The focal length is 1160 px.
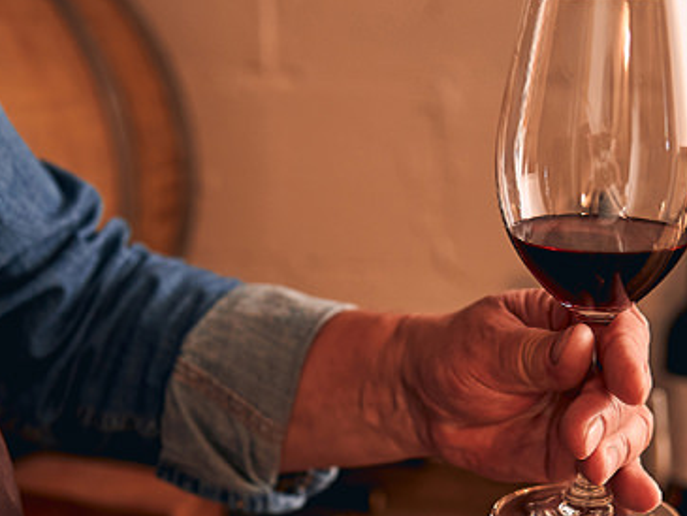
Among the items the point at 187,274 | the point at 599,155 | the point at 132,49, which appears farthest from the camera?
the point at 132,49

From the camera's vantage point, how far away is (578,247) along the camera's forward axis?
64cm

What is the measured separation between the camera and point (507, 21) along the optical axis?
5.45ft

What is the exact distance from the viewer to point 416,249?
5.84 feet

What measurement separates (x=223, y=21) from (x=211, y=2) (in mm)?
35

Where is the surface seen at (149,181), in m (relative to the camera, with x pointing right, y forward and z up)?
(-0.28, 1.74, 0.11)

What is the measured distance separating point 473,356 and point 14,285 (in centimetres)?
36

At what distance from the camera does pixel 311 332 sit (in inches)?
35.0

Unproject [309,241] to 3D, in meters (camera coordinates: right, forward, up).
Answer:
(-0.05, 1.87, 0.03)

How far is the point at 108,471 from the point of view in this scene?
1413 mm

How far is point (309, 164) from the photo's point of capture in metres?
1.85

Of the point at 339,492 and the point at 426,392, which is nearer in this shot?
the point at 426,392

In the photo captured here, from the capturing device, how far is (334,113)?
1.81 metres

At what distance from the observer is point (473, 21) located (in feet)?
5.52

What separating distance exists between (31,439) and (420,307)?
3.07 feet

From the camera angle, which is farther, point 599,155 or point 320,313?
point 320,313

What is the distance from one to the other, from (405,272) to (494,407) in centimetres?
99

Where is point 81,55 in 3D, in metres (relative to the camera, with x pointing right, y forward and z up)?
(-0.35, 1.61, 0.27)

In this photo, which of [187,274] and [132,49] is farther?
[132,49]

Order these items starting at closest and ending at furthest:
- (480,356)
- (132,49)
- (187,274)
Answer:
(480,356)
(187,274)
(132,49)

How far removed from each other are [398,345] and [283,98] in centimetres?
105

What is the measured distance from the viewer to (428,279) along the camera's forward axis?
1.78 meters

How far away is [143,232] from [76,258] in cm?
79
